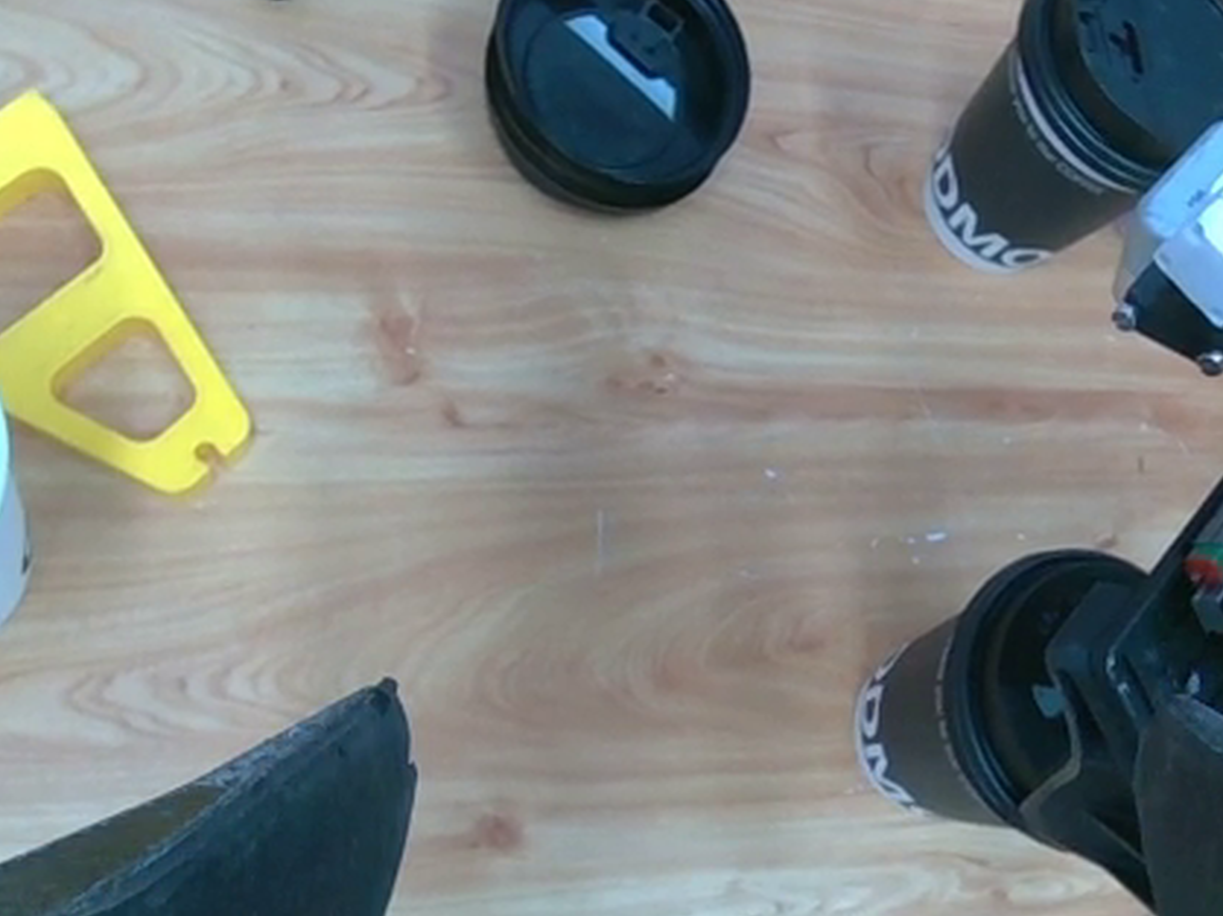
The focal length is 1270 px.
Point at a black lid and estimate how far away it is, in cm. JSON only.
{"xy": [620, 77], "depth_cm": 44.8}
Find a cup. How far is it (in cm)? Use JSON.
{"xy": [1119, 77], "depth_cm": 41.2}
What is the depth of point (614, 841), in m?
0.424
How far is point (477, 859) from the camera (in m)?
0.408
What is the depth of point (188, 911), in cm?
9.2
